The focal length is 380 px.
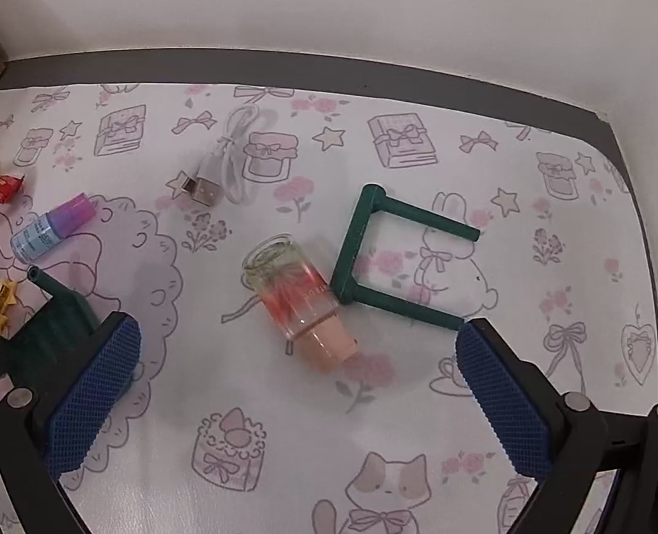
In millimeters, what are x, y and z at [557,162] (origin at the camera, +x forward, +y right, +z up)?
(222, 160, 66)

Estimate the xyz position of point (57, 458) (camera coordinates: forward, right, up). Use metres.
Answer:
(0.057, -0.055, -0.044)

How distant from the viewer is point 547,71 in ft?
0.751

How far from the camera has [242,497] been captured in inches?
5.71

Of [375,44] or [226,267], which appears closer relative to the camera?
[226,267]

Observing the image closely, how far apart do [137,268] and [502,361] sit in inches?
6.84

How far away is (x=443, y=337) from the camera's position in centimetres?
17.7

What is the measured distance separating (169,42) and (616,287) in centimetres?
37.4

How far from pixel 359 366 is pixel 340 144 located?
0.417ft

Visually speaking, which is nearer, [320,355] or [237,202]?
[320,355]

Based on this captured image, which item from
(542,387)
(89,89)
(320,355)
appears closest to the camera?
(542,387)

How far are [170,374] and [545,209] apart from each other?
0.749ft

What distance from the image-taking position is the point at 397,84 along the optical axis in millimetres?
241

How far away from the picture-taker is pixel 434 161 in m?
0.216

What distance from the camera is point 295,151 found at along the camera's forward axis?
21.5 centimetres

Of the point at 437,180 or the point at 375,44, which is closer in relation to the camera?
the point at 437,180

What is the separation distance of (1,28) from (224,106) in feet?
0.936

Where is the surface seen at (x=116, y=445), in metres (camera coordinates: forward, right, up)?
(0.148, -0.098, -0.091)

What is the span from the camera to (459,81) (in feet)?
0.809

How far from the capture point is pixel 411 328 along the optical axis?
7.03 inches

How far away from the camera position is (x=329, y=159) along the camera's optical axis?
21.3cm

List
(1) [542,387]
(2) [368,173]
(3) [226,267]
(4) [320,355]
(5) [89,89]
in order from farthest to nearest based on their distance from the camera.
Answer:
(5) [89,89]
(2) [368,173]
(3) [226,267]
(4) [320,355]
(1) [542,387]

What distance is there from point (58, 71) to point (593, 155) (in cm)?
45.6
